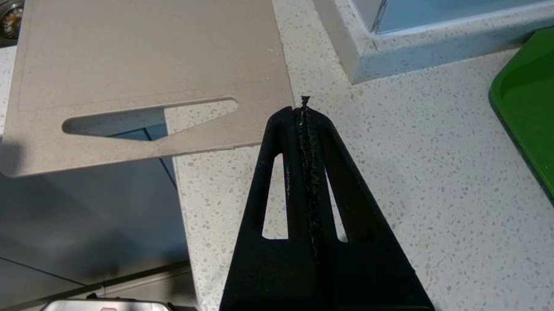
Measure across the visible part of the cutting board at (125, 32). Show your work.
Physical size ≈ 24.3 cm
Edge pixels: (18, 47), (273, 13)
Size in pixels = √((273 - 18)² + (47 - 13)²) = 257 px
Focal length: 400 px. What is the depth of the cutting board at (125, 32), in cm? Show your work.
Depth = focal length × physical size / size in pixels = 400 × 24.3 / 257 = 37.8 cm
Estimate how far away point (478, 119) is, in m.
0.33
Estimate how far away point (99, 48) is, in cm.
36.6
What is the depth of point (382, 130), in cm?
32.3
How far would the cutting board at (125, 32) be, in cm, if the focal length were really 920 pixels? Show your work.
Depth = focal length × physical size / size in pixels = 920 × 24.3 / 257 = 87.0 cm
